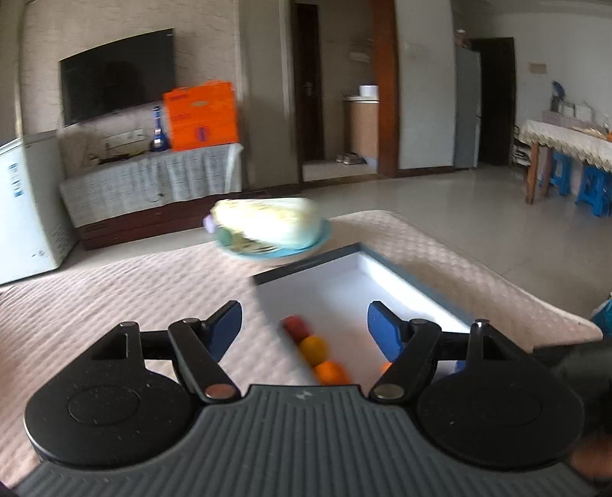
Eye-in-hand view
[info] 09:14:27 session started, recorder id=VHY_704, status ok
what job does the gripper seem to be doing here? probably sorting or packing fruit
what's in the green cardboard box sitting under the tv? can't tell, and the box is orange
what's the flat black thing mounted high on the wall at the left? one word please tv
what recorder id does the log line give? the recorder id is VHY_704.
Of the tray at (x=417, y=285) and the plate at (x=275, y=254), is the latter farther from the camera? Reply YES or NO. YES
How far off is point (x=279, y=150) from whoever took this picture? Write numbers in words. seven feet
